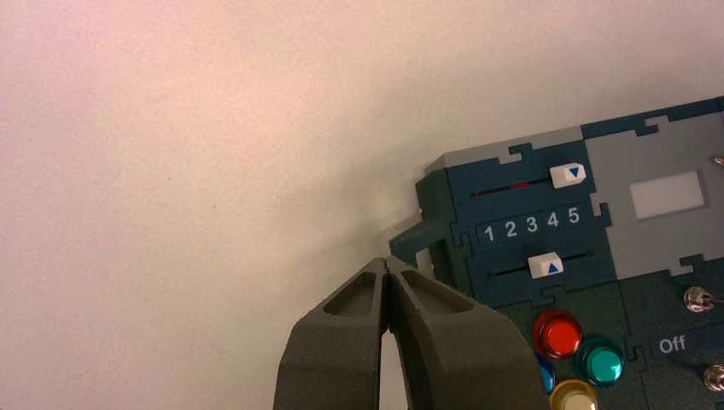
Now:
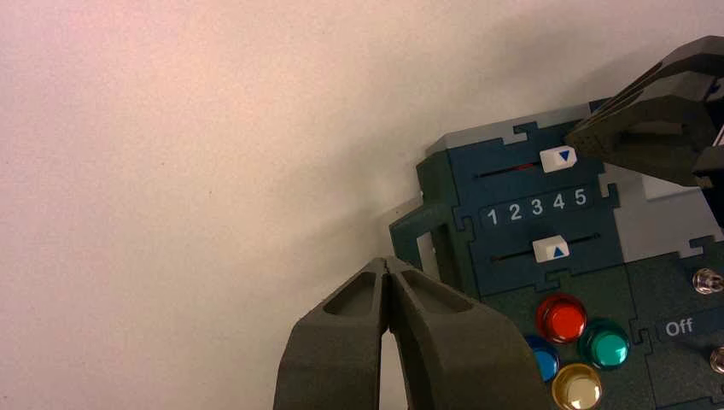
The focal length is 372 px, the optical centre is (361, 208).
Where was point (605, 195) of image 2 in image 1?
[597, 214]
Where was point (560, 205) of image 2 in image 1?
[554, 223]
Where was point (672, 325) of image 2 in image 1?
[665, 342]
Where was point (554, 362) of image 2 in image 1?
[550, 378]
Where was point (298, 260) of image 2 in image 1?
[299, 274]
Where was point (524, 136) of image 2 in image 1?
[519, 156]
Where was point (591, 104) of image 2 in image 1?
[582, 127]
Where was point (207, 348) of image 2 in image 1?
[206, 361]
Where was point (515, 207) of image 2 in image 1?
[510, 225]
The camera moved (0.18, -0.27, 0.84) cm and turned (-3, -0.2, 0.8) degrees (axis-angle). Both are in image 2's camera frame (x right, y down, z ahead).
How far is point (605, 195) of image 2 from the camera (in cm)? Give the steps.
Same point in image 1: (597, 214)
Lens distortion: small
Corrected for the turn = (597, 214) rotated by (3, 0.2, -0.8) degrees = (599, 191)
Shift in x = 599 - 605 = -6 px, too small to triangulate
Depth by eye ≈ 24.1 cm
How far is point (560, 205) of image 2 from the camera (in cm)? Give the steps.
Same point in image 1: (554, 223)
Lens distortion: small
Corrected for the turn = (554, 223) rotated by (3, 0.2, -0.8) degrees = (556, 201)
Shift in x = 556 - 560 = -4 px, too small to triangulate
Depth by eye ≈ 24.1 cm
